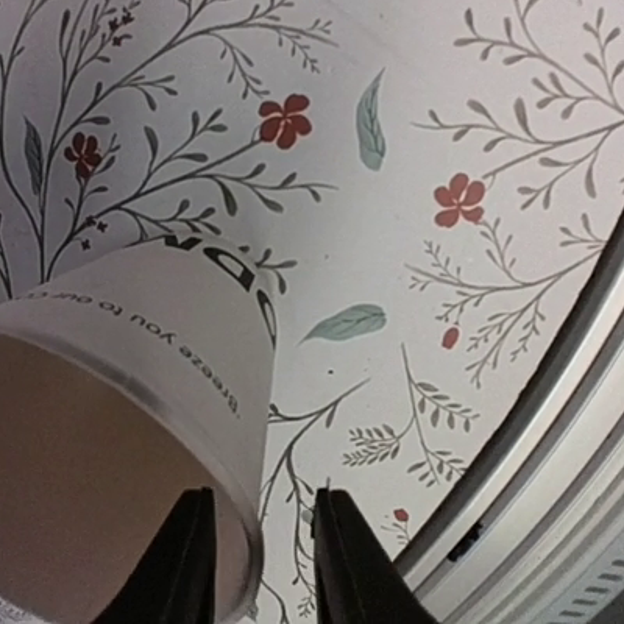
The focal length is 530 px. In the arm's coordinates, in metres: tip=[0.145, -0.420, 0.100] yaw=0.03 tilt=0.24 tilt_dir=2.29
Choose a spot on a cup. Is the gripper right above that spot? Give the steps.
Cup: pixel (52, 420)
Spot straight below the gripper: (265, 511)
Offset right in the picture: about -0.065 m
Offset up in the picture: about -0.009 m (measured parallel to the ground, though from here the point appears above the landing spot)
Picture right, in the arm's axes = (cos(yaw), sin(yaw)) = (cos(0.03), sin(0.03)) = (1.000, 0.030)
Picture up, in the arm's axes = (-sin(yaw), cos(yaw)) = (-0.030, 1.000)
Move = offset right * picture right + offset up * picture up = -0.065 * (1.000, 0.030) + (-0.009) * (-0.030, 1.000) = (-0.065, -0.011) m
Goal = tip + move = (0.145, -0.420) + (-0.065, -0.011) = (0.080, -0.431) m
Length of the move = sqrt((-0.065)^2 + (-0.011)^2) = 0.066 m
Lined up (within 0.02 m)? 0.066 >= 0.02, so no
